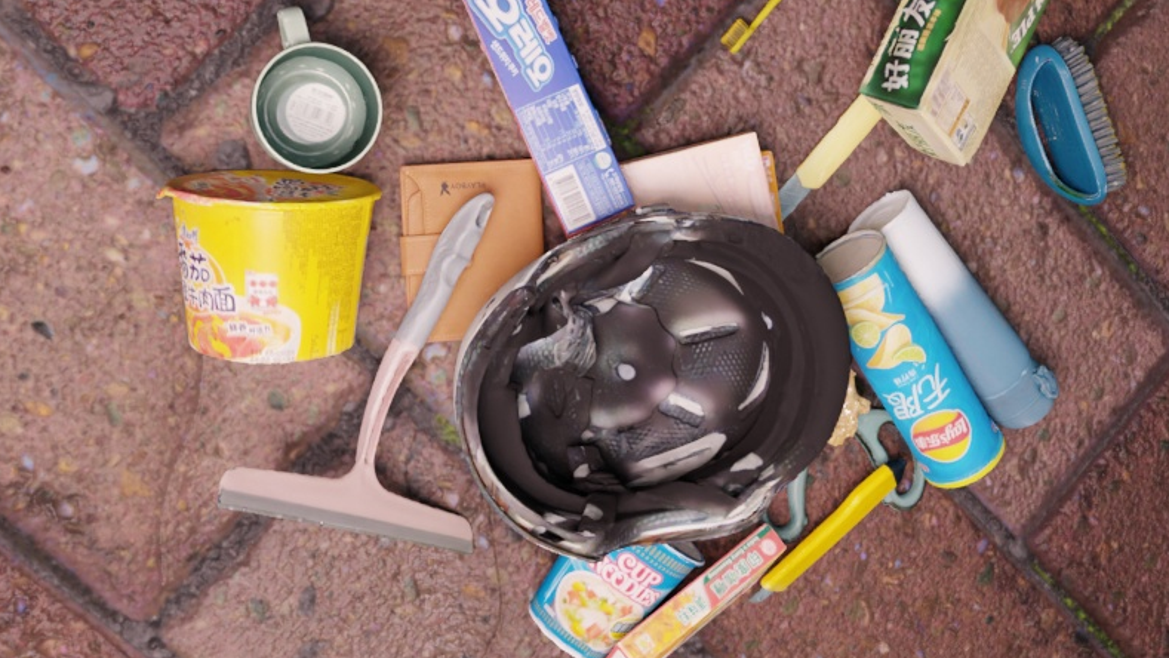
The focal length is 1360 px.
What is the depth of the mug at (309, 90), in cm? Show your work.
Opposite edges: (300, 7), (300, 171)
Real size across the line of sight ≈ 11.1 cm
Apparent size = 171 − 7 = 164 px
Distance = focal length × real size ÷ apparent size = 1360 × 11.1 ÷ 164 = 92.0 cm
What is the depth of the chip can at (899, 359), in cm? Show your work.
Opposite edges: (834, 240), (977, 480)
Real size across the line of sight ≈ 21.9 cm
Apparent size = √((977 − 834)² + (480 − 240)²) = 279 px
Distance = focal length × real size ÷ apparent size = 1360 × 21.9 ÷ 279 = 106.8 cm
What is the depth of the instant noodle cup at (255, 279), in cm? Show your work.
Opposite edges: (158, 196), (380, 196)
Real size across the line of sight ≈ 14.9 cm
Apparent size = 380 − 158 = 222 px
Distance = focal length × real size ÷ apparent size = 1360 × 14.9 ÷ 222 = 91.3 cm
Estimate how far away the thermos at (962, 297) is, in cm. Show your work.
Opposite edges: (872, 203), (1042, 420)
Real size across the line of sight ≈ 22.4 cm
Apparent size = √((1042 − 872)² + (420 − 203)²) = 276 px
Distance = focal length × real size ÷ apparent size = 1360 × 22.4 ÷ 276 = 110.4 cm
